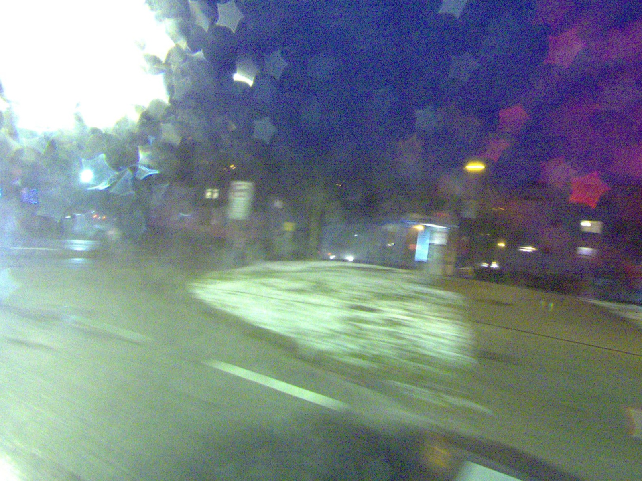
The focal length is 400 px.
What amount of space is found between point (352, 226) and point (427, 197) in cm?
5789

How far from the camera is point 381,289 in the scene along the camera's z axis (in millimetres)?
13239

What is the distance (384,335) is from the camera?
23.4 ft

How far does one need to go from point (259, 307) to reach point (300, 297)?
6.02 feet

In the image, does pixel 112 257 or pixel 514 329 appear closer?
pixel 514 329

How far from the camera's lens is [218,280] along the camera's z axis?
14.8 metres

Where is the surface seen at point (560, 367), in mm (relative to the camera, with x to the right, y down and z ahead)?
(3760, 1931, 6396)

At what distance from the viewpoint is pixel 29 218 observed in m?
33.5

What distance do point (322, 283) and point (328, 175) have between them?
1266 cm

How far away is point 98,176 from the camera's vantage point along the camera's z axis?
62.8 metres

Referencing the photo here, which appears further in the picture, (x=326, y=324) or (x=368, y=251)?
(x=368, y=251)

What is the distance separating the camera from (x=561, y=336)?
8685 millimetres

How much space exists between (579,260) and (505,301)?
37411 mm

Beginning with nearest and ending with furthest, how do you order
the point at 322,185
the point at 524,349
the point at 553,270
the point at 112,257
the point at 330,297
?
the point at 524,349 < the point at 330,297 < the point at 112,257 < the point at 322,185 < the point at 553,270

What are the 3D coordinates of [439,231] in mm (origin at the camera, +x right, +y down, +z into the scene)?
(5532, -419, 18968)

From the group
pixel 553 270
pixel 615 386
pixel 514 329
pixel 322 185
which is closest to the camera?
pixel 615 386

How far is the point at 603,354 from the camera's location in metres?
7.44

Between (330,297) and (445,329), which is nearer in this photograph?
(445,329)

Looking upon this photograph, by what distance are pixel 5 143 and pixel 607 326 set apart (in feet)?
151

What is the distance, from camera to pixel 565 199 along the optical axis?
44.6m

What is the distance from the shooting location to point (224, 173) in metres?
15.7

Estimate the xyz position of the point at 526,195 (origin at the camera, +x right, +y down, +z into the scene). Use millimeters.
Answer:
(24408, -5140, 48685)

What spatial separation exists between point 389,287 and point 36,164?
39.8 metres
